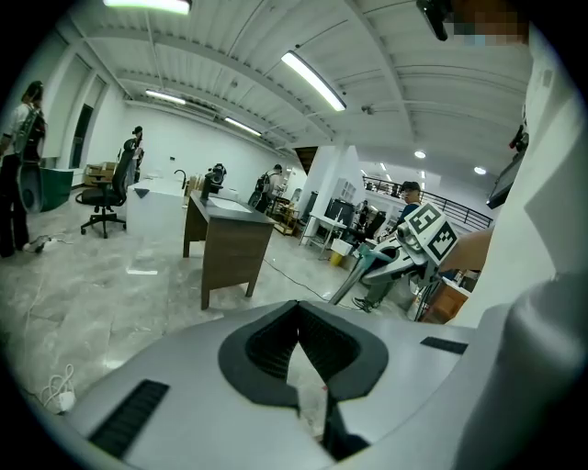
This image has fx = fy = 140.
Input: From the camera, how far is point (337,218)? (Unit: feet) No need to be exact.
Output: 9
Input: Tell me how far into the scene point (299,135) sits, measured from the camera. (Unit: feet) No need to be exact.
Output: 12
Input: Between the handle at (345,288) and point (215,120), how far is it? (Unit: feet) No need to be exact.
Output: 17
